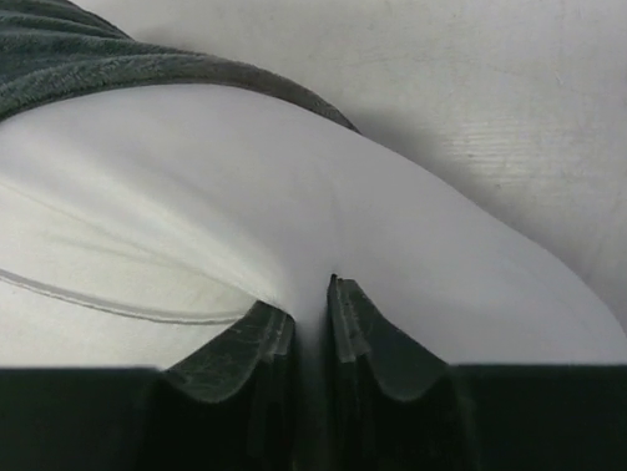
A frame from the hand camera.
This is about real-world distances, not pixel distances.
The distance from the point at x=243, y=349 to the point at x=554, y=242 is three hundred four millimetres.
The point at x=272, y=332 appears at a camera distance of ninety-seven millimetres.
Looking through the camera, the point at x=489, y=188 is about three hundred fifty-one millimetres away.
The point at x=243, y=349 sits eighty-seven millimetres from the camera.
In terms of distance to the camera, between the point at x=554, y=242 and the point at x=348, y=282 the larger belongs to the point at x=554, y=242.
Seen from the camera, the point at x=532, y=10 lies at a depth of three hundred thirty millimetres.
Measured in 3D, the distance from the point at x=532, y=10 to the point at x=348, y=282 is two hundred ninety-seven millimetres.
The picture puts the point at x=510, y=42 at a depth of three hundred thirty-eight millimetres.
